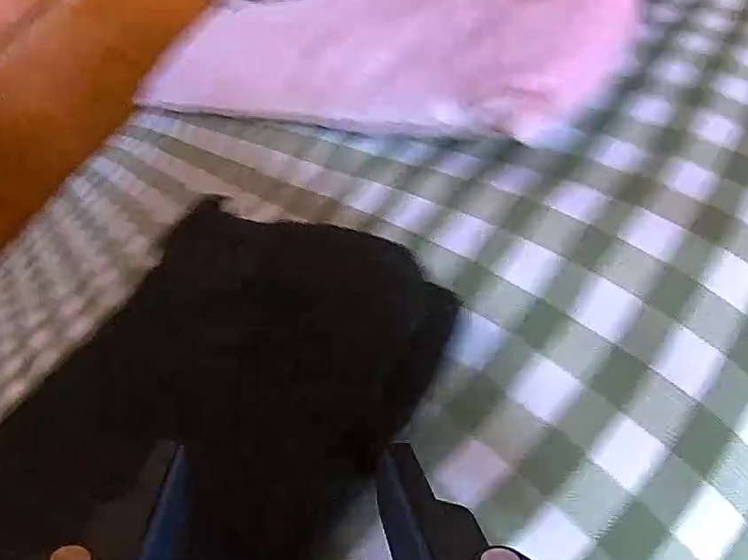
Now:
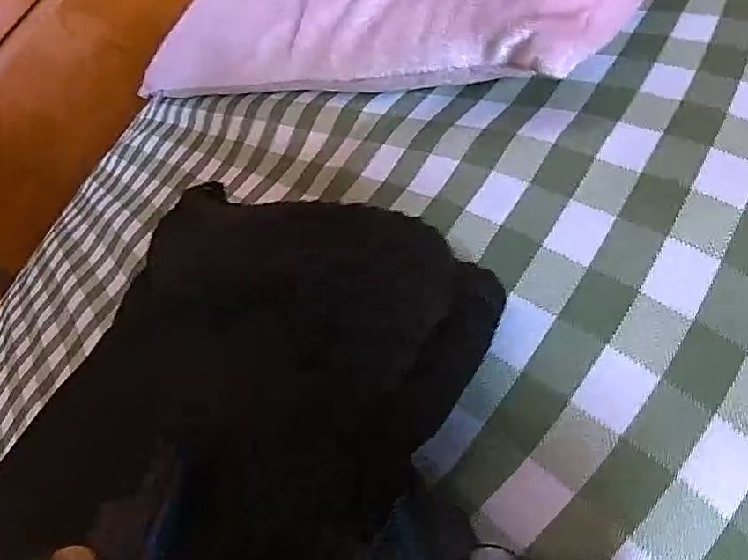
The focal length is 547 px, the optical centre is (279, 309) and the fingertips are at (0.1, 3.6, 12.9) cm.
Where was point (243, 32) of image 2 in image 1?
[255, 63]
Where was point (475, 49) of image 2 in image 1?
[458, 111]
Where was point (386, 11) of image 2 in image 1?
[387, 66]
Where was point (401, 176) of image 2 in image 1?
[386, 211]
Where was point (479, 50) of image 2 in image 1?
[462, 112]
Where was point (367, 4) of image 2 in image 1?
[371, 58]
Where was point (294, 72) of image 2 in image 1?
[299, 107]
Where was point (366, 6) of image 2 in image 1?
[370, 59]
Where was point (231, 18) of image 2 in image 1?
[243, 48]
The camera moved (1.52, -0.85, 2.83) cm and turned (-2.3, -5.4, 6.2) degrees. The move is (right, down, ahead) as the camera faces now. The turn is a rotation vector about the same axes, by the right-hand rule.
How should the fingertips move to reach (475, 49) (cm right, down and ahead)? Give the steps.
Match in image 1: (458, 111)
Lens distortion: too large to triangulate
Depth by eye ≈ 13.6 cm
Right of the camera ≈ 5.6 cm
Down from the camera ≈ -7.4 cm
From the fingertips = (right, down, depth) - fingertips = (5.6, -7.4, 13.6) - (0.1, 3.6, 12.9) = (5.5, -11.0, 0.7) cm
Is that point where the fingertips would close? no
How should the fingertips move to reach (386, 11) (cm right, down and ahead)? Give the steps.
Match in image 1: (387, 66)
Lens distortion: too large to triangulate
Depth by eye ≈ 16.7 cm
Right of the camera ≈ 3.7 cm
Down from the camera ≈ -10.4 cm
From the fingertips = (right, down, depth) - fingertips = (3.7, -10.4, 16.7) - (0.1, 3.6, 12.9) = (3.6, -14.0, 3.8) cm
Is that point where the fingertips would close? no
